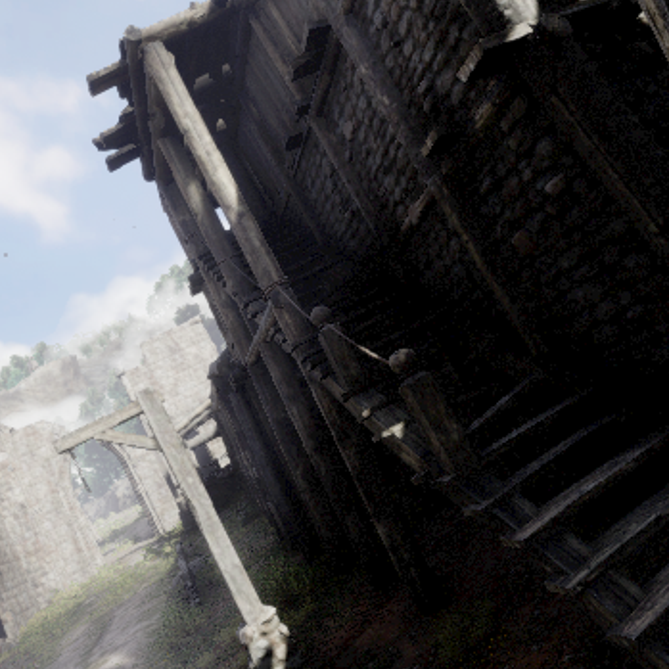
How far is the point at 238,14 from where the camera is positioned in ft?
38.1

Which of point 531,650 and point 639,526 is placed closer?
point 639,526

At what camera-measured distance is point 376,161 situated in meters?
9.47

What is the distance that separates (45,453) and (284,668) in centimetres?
3268

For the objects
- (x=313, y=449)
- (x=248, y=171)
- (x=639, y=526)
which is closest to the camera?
(x=639, y=526)

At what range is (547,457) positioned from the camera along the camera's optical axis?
618cm

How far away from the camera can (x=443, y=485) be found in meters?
6.23

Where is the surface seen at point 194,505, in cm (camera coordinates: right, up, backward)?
(-197, -236, -905)

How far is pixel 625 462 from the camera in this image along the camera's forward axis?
566 centimetres

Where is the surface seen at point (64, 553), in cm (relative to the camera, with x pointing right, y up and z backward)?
(-1496, -1188, -3589)

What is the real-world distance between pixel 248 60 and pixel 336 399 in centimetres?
748

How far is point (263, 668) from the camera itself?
28.2ft

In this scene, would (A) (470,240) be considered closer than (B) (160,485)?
Yes

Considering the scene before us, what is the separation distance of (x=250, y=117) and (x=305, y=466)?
25.6 feet

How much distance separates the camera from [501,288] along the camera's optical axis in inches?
300

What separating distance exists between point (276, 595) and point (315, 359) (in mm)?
7422

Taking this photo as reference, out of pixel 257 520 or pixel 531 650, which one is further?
pixel 257 520

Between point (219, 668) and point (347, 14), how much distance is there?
1175cm

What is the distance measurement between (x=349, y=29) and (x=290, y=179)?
4.94 m

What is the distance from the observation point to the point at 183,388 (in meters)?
39.6

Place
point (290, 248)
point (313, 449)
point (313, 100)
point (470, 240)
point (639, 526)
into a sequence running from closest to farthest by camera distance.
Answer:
1. point (639, 526)
2. point (470, 240)
3. point (313, 100)
4. point (313, 449)
5. point (290, 248)

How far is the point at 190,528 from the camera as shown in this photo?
108 ft

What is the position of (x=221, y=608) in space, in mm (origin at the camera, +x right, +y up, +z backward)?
(-2875, -6920, -16604)
